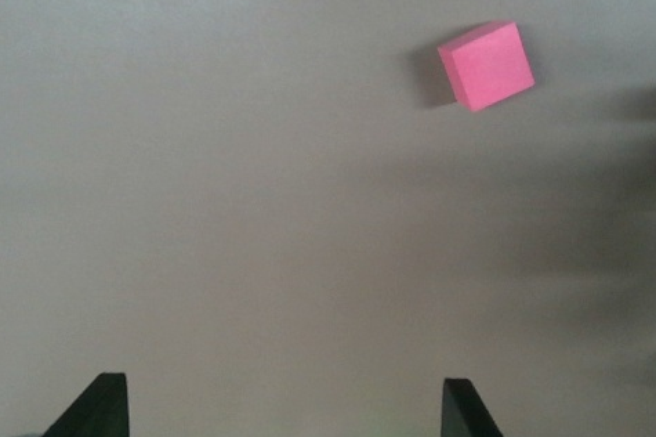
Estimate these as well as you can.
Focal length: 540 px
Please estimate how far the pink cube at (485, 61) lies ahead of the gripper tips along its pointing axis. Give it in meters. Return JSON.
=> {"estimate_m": 0.321}
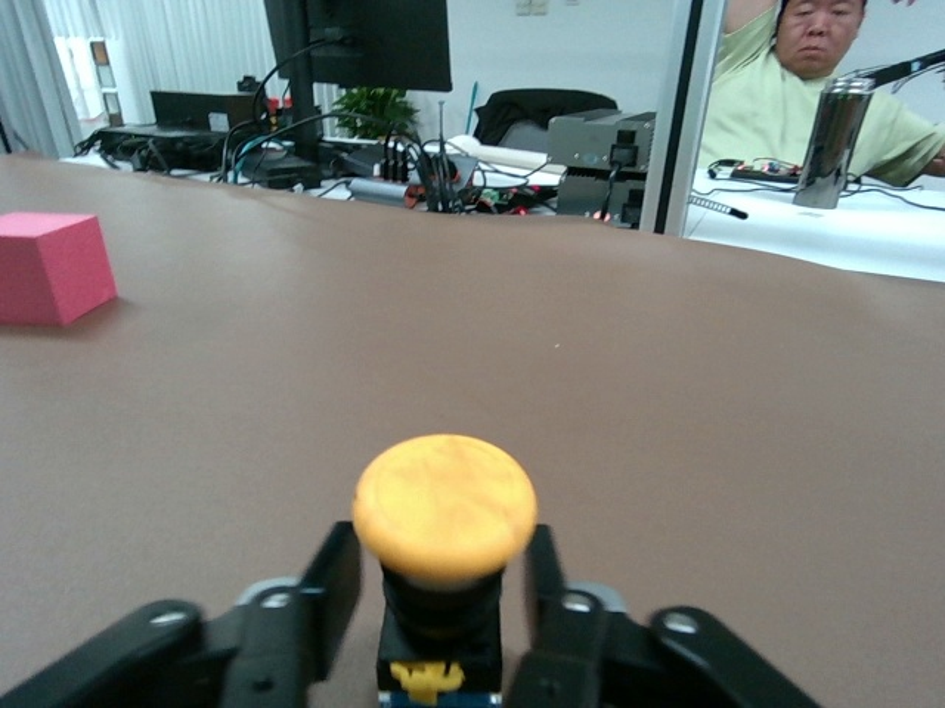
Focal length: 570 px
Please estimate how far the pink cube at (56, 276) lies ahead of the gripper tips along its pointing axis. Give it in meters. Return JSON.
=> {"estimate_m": 0.199}
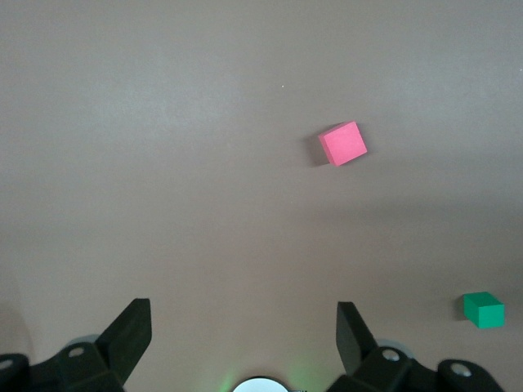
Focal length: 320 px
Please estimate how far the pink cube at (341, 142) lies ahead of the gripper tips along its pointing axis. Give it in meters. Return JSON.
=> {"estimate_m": 0.396}
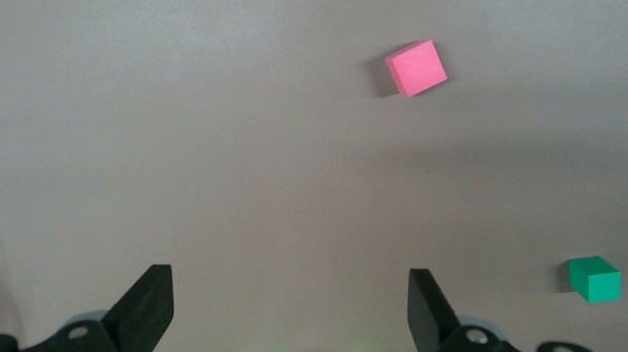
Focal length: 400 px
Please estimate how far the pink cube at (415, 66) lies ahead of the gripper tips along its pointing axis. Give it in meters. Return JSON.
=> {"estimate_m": 0.397}
